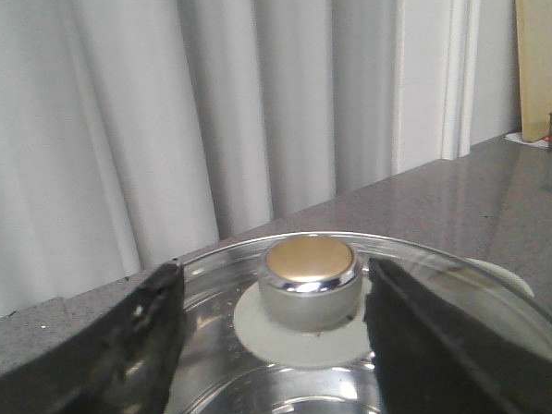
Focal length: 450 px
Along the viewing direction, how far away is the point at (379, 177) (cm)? Approximately 81.6 cm.
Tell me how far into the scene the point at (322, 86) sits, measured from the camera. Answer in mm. 672 mm, roughly.
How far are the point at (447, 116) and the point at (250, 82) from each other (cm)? My estimate is 43.7 cm.
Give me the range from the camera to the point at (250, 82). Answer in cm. 58.7 cm, roughly.
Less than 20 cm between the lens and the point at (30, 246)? nope
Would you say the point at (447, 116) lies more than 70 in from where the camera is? nope
